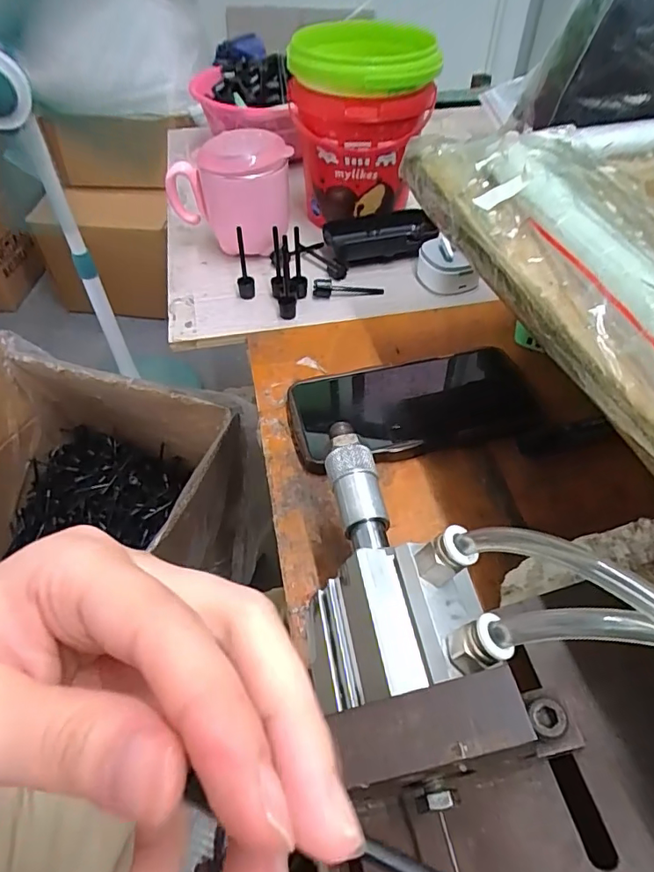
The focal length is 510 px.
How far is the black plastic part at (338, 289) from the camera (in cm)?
45.8
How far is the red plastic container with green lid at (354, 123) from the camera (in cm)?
48.6
